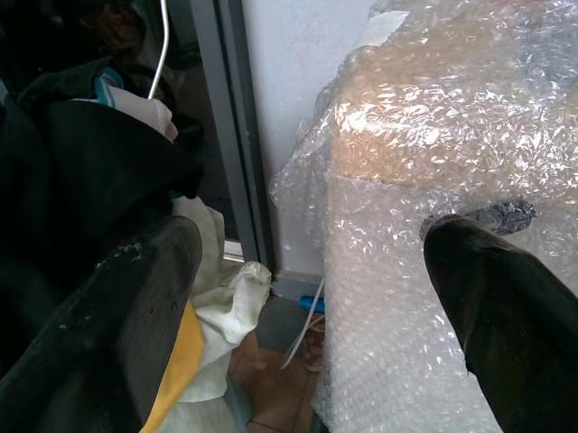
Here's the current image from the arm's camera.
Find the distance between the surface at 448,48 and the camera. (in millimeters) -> 186 millimeters
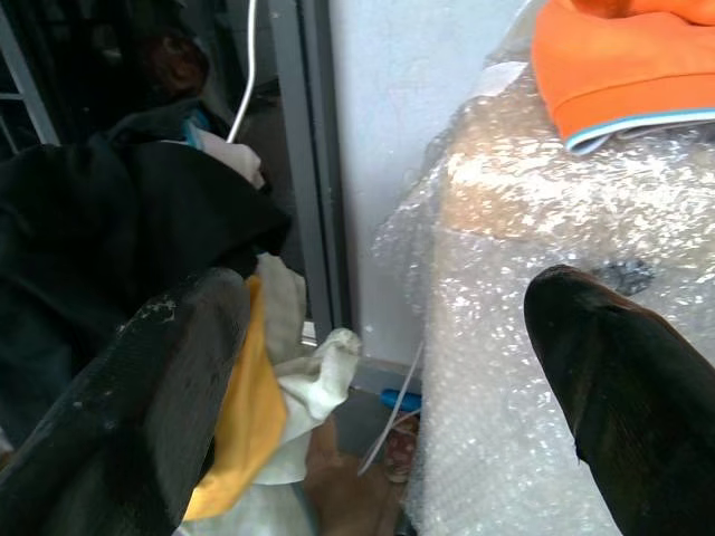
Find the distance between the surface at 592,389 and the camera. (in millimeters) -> 77 millimeters
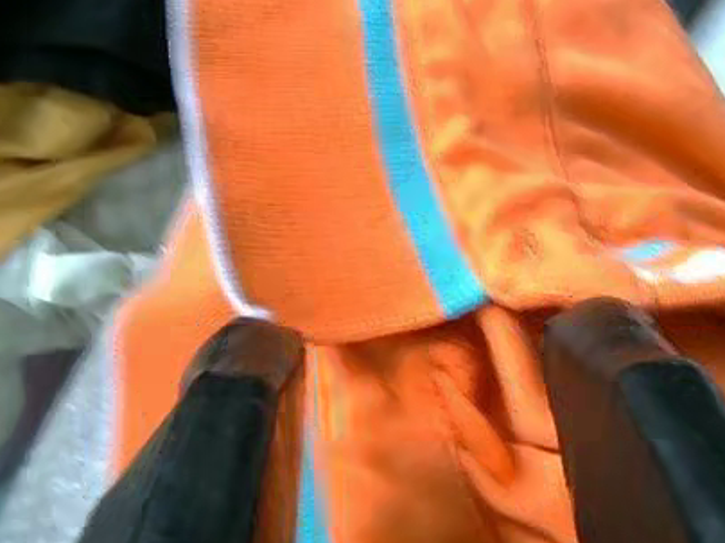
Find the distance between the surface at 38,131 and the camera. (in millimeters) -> 384 millimeters
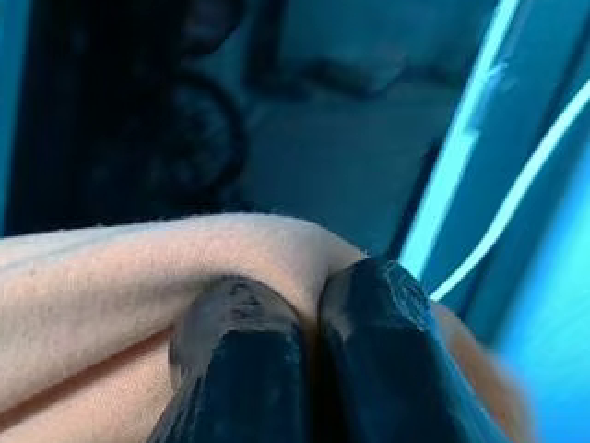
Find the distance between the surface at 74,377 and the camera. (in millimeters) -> 92 millimeters
